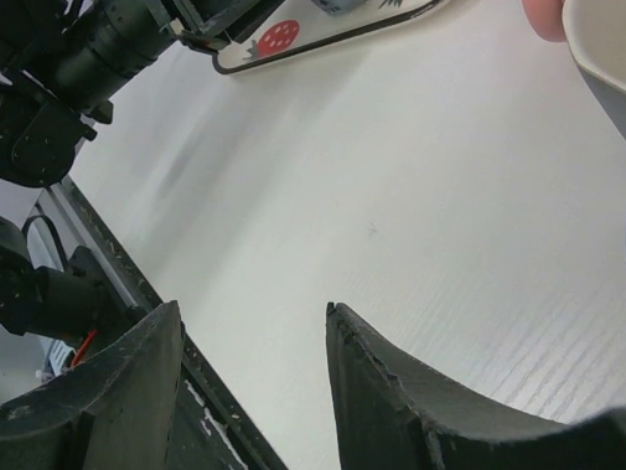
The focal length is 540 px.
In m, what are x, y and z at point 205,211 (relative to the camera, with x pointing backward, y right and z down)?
(-0.452, -0.093, -0.020)

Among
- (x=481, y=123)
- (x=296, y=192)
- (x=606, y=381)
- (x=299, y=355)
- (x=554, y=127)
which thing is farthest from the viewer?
(x=296, y=192)

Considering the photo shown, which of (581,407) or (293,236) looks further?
(293,236)

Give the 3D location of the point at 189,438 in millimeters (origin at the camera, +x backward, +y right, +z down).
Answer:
(-363, -87, 143)

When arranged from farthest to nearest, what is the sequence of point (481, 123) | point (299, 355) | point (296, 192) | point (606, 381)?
point (296, 192) > point (299, 355) > point (481, 123) > point (606, 381)

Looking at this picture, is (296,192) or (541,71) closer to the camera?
(541,71)

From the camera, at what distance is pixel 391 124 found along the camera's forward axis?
352mm

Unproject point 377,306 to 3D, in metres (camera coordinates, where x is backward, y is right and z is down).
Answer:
(-0.309, 0.036, 0.041)

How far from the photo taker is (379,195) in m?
0.337

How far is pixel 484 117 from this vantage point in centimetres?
31.1

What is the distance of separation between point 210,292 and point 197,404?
86 mm

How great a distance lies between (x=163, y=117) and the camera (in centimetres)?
56.1

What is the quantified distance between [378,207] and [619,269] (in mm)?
134

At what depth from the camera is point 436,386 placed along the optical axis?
8.9 cm

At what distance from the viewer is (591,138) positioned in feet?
0.881

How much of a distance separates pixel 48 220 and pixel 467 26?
1.800ft

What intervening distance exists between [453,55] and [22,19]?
28.2cm

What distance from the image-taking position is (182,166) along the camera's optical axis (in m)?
0.501

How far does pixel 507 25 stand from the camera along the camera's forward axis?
1.060ft

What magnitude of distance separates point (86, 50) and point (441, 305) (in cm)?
29.6

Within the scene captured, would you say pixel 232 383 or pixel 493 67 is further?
pixel 232 383

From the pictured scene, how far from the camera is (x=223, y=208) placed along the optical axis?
1.429ft

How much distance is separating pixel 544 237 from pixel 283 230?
0.175 metres
